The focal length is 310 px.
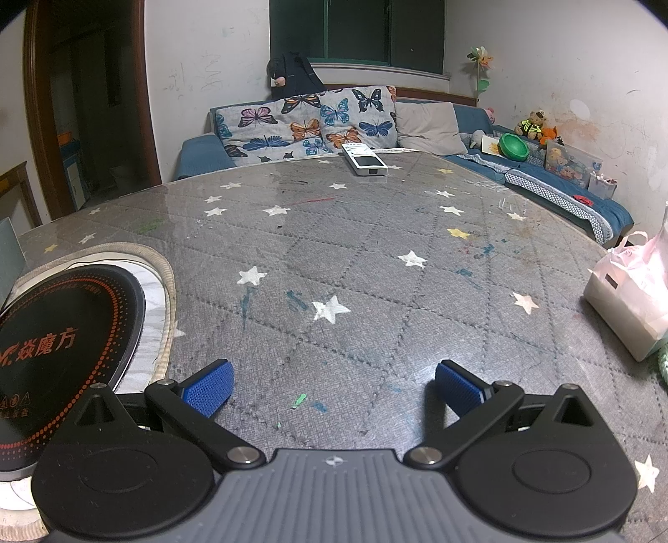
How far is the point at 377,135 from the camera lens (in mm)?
1788

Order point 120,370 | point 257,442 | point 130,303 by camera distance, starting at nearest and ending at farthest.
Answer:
point 257,442
point 120,370
point 130,303

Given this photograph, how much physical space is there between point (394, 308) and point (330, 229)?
116 millimetres

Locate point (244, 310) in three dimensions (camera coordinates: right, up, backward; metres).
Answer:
(-0.057, -0.013, -0.194)

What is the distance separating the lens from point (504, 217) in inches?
12.45

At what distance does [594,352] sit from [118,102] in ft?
12.959

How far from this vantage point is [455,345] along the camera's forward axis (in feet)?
0.552

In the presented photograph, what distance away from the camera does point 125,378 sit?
0.495 feet

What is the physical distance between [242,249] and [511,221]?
290 millimetres

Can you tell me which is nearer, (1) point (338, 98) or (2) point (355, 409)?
(2) point (355, 409)

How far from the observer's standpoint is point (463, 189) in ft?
1.259

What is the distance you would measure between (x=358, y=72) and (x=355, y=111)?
38.78 inches

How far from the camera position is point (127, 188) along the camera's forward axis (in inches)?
101.26

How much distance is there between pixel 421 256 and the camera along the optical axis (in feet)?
0.799

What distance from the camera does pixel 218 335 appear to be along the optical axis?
176 mm

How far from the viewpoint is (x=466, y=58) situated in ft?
7.587

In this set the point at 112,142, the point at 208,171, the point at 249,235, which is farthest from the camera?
the point at 112,142

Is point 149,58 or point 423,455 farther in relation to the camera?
point 149,58

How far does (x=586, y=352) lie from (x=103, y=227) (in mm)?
510

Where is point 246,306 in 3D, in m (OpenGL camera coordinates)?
(-0.056, -0.011, -0.197)

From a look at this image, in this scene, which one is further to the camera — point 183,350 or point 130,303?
point 130,303

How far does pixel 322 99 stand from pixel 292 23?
3.987 ft

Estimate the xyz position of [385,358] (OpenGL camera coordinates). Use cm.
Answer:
(2.8, -3.7, -16.3)
